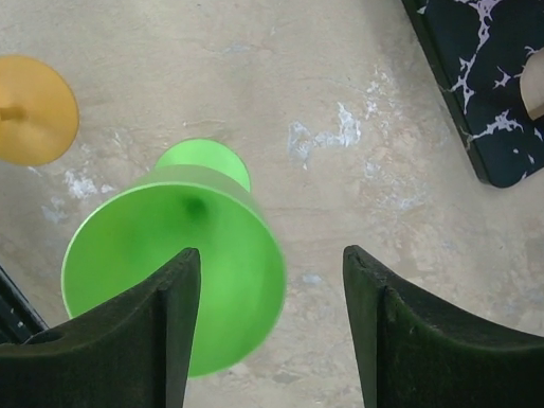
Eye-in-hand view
> Could you estimate how far pixel (18, 400) is from the camera?
5.0 centimeters
> Tell me the distance from the viewpoint to pixel (487, 28).
28.8 centimeters
> How far into the scene is pixel (483, 289), counting from the camera?
36.5 centimeters
> Pixel (339, 205) — depth?
33.1 centimeters
> I need to know: is pixel (385, 286) over 20 centimeters from the camera? Write 1 for yes and 0 for no.
0
> Which is closer to where the photo was taken from, pixel (442, 359) or pixel (186, 368)?
pixel (442, 359)
